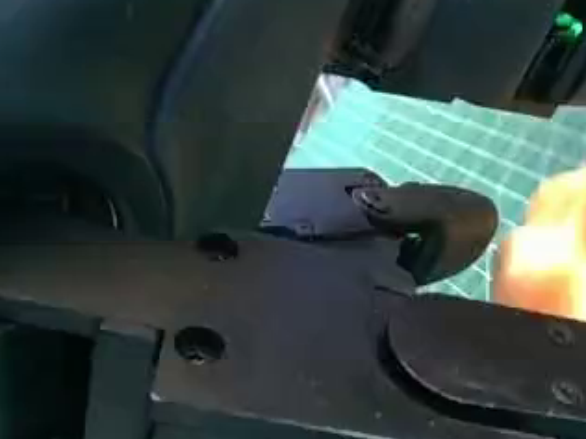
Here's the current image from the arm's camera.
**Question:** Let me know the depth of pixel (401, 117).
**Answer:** That's 37 cm.

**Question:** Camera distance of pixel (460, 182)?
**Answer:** Roughly 29 cm from the viewpoint.

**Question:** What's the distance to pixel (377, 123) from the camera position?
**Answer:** 38 cm or so.

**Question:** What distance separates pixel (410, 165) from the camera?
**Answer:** About 33 cm.

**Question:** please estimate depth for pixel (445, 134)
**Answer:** Approximately 33 cm.

